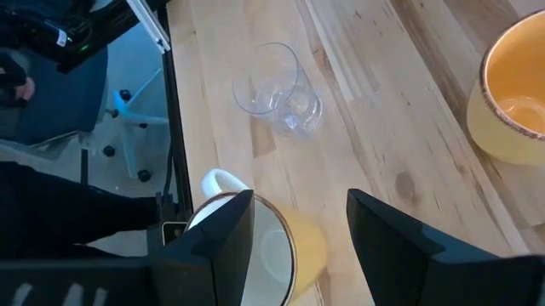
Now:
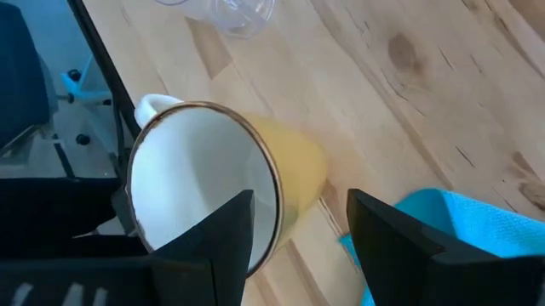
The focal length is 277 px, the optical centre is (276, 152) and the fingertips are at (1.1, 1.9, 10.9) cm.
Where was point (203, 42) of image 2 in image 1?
[257, 130]
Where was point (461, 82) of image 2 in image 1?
[445, 222]
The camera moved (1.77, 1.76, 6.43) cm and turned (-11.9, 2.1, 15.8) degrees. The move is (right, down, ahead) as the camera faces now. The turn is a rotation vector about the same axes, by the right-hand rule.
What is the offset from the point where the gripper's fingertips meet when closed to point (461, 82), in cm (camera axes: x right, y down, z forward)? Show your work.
Same point in image 1: (445, 222)
Lens distortion: small
Corrected for the turn = (445, 222) rotated by (11.9, -2.1, -15.8) degrees = (434, 118)
Parallax in y = 118 - 82 = 36 px
Pixels from centre = 118 - 152 = -34 px
Depth = (focal length · move down - pixels from centre · move ahead) / parallax = (277 · 1.76 - (-34) · 6.43) / 36 = (487.52 - (-218.62)) / 36 = 706.14 / 36 = 19.6 cm
Right of the camera ≈ 13.2 cm
Down from the camera ≈ -5.1 cm
Offset = (right, down, depth) - fingertips = (13.2, -5.1, 19.6) - (1.1, 1.9, 10.9) = (12.1, -7.0, 8.7) cm
Between the fingers? no
